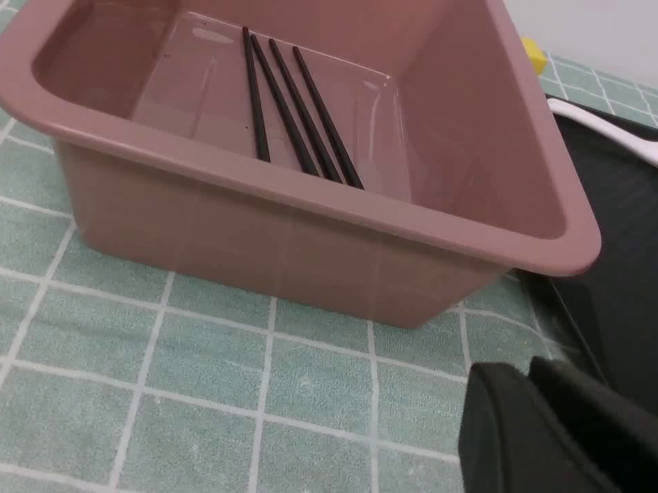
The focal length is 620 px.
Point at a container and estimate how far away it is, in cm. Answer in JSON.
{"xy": [285, 185], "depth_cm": 20.1}
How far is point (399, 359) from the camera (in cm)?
28.1
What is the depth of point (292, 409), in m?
0.248
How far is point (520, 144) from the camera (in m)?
0.287
